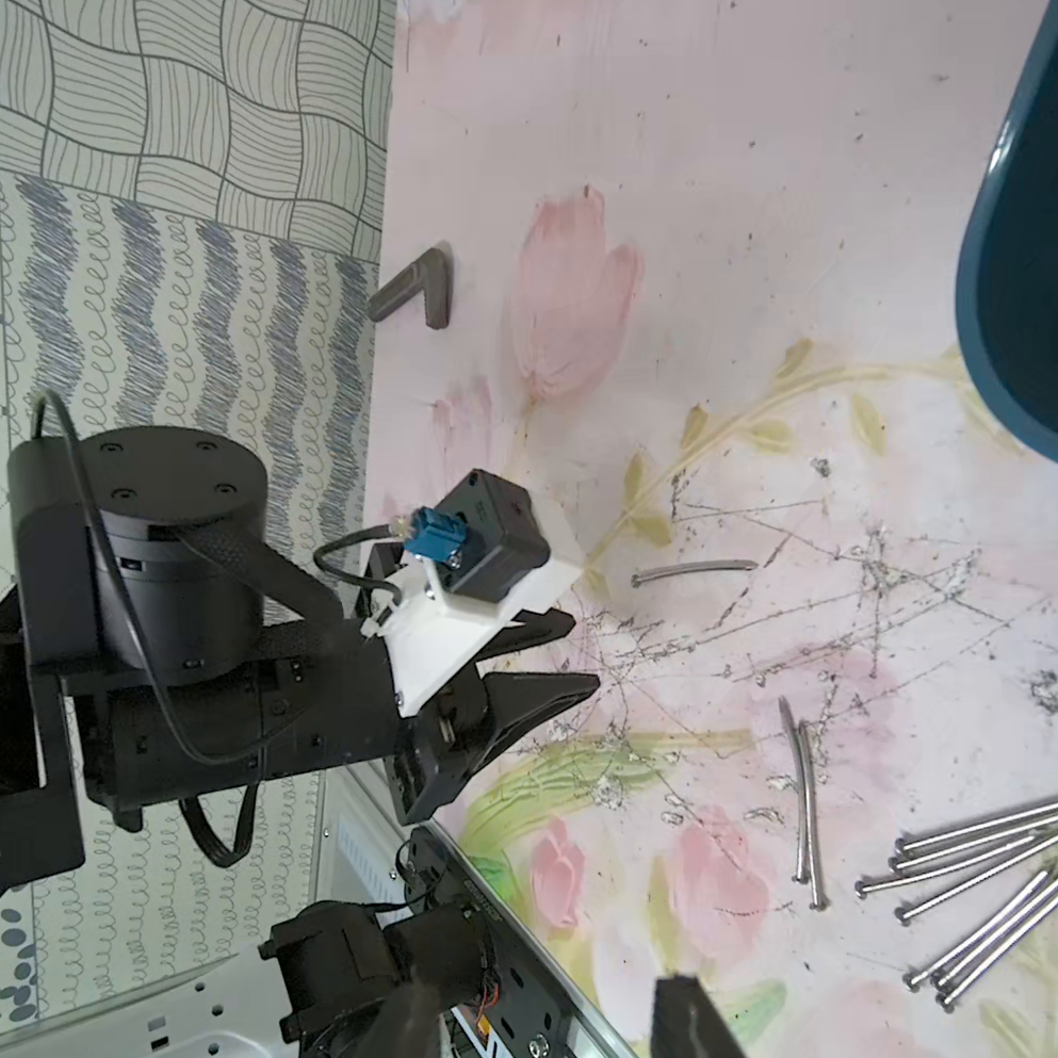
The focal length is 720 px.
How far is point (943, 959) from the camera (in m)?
0.268
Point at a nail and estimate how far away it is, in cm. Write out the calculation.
Pixel: (920, 975)
Edges: (907, 986), (1052, 873)
Apparent size = sqrt((1052 - 907)^2 + (986 - 873)^2) = 184 px
True size ≈ 7.0 cm
Depth = focal length * true size / apparent size = 720 * 7.0 / 184 = 27.4 cm
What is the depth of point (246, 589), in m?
0.237
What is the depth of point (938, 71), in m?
0.249
